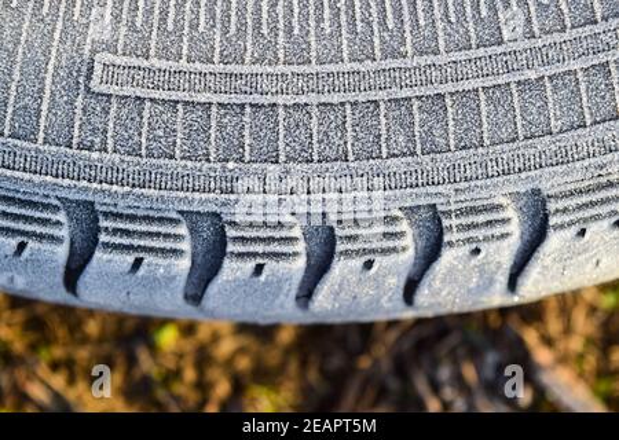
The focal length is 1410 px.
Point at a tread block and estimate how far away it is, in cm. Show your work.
Pixel: (471, 256)
Endpoints: (440, 311), (505, 197)
Span in the image = √((505 − 440)² + (311 − 197)²) = 131 px
Actual span ≈ 3.8 cm
Depth = focal length × actual span / span in the image = 1410 × 3.8 / 131 = 40.9 cm
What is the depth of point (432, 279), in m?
0.416
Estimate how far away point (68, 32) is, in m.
0.403
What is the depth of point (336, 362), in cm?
49.9
